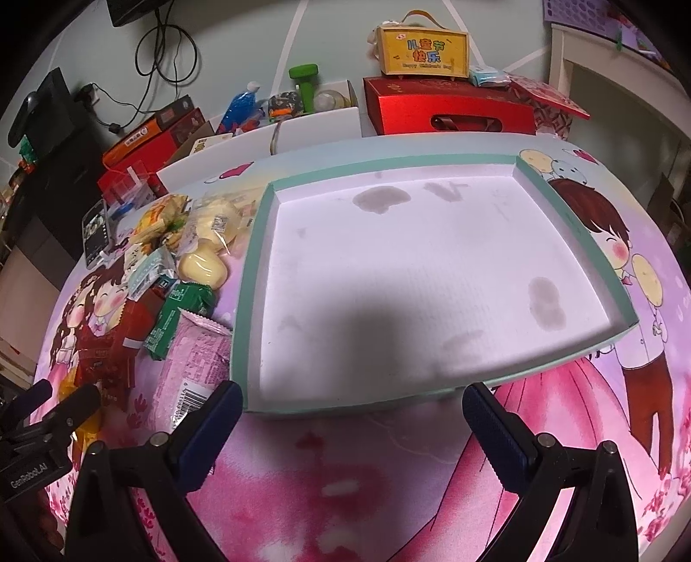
Next: point x=542, y=378 or point x=242, y=402, which is closer to the camera?

Point x=242, y=402

Is point x=504, y=445 or point x=435, y=498 the nearer one?

Point x=504, y=445

Report the depth value at point x=497, y=499.

Around 11 cm

Which one is more in the foreground, point x=229, y=341 or point x=201, y=115?

Point x=229, y=341

Could you tell me how far apart point x=497, y=499 and point x=504, y=445 really are?

Around 9 cm

Let me check the distance from point x=229, y=341 to point x=242, y=402.

Around 8 cm

